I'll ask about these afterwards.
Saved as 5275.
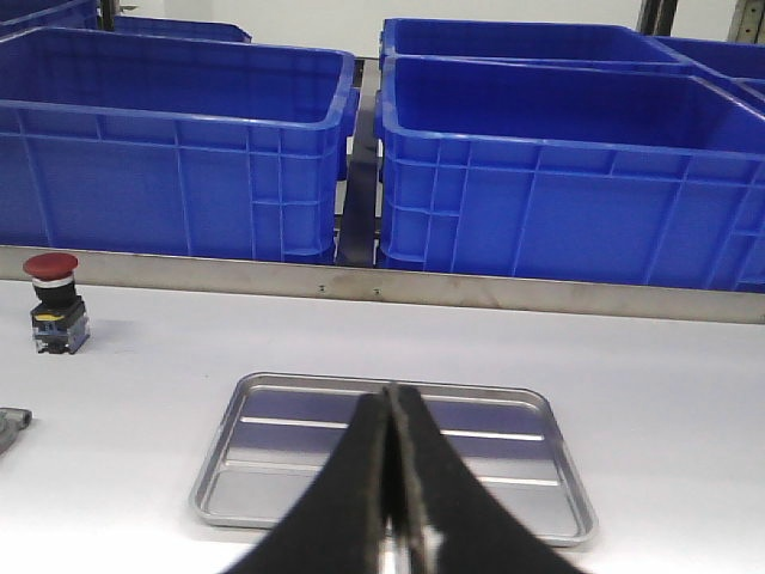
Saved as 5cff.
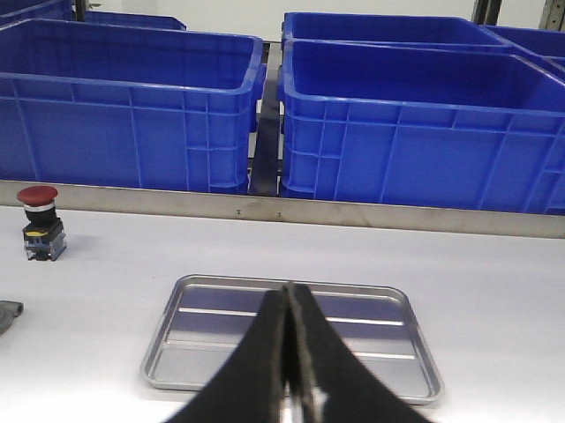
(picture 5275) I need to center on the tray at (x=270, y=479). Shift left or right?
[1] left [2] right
[1] left
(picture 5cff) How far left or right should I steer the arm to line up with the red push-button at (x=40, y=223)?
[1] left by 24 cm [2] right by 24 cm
[1] left by 24 cm
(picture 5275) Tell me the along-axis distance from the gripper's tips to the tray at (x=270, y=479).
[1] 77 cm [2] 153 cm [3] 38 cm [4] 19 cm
[4] 19 cm
